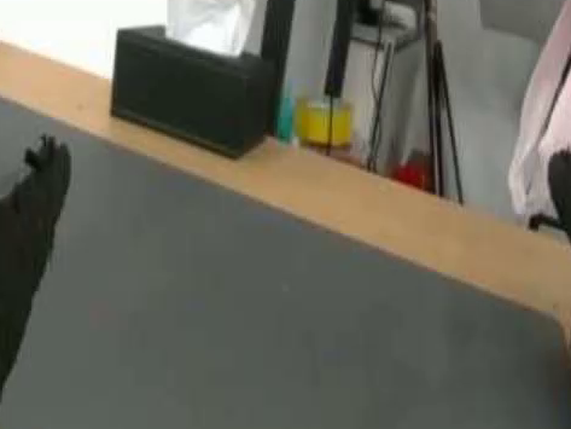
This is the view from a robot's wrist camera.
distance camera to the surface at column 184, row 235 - 0.577 meters.
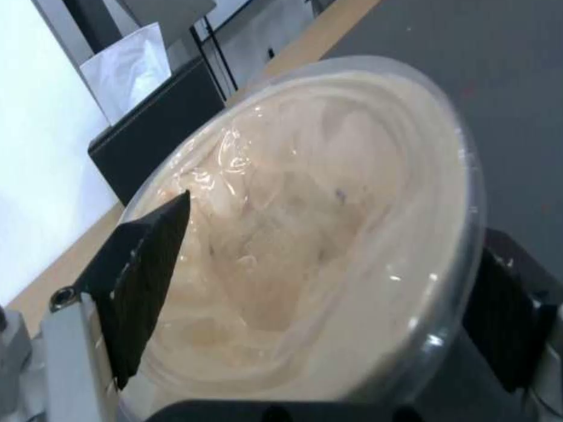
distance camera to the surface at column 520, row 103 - 0.182 meters.
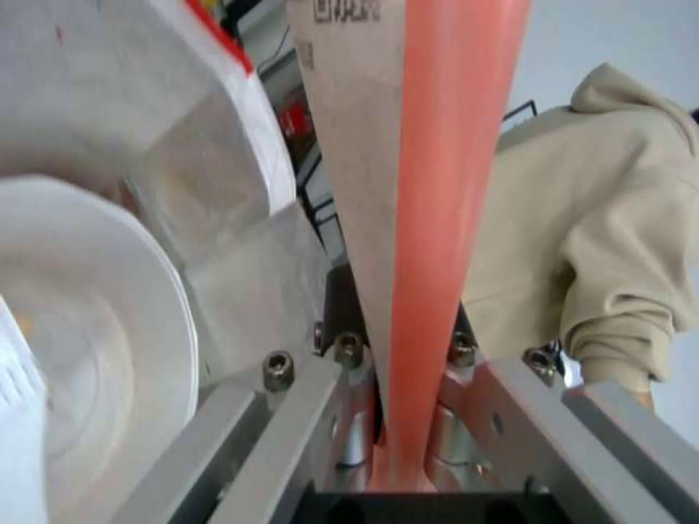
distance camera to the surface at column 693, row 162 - 0.607 meters.
